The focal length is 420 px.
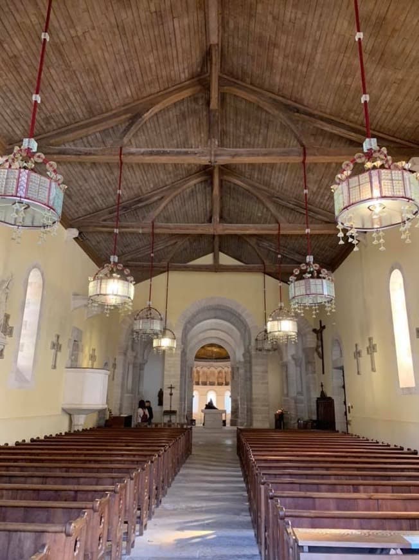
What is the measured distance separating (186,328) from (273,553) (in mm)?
14507

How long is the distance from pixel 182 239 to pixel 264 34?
355 inches

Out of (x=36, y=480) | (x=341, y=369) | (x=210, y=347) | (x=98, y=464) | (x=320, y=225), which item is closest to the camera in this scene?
(x=36, y=480)

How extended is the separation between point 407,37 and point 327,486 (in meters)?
6.25

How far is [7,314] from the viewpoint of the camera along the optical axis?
8180mm

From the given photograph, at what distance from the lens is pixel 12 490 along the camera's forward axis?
3928 mm

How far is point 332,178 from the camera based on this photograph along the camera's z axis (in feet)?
33.7

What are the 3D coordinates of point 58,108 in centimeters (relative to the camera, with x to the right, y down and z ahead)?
(-284, -323, 796)

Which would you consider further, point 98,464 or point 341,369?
point 341,369

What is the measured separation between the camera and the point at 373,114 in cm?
784

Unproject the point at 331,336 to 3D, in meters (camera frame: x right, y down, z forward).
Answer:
(4.25, 1.96, 14.75)

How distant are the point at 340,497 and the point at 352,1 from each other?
6567 millimetres

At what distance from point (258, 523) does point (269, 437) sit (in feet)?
17.2

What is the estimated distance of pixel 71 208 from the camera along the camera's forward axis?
11.2m

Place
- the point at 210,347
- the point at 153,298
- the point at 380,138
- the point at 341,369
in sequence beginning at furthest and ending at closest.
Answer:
1. the point at 210,347
2. the point at 153,298
3. the point at 341,369
4. the point at 380,138

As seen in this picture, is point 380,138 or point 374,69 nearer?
point 374,69

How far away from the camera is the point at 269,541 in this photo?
3812 mm

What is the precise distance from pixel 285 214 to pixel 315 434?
20.9ft

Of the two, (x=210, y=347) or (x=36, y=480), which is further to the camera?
(x=210, y=347)

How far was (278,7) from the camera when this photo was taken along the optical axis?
270 inches

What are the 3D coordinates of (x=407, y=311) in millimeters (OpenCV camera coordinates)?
(4080, 641, 8695)

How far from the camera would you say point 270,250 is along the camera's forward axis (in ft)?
52.8

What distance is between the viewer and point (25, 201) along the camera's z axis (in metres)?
4.87
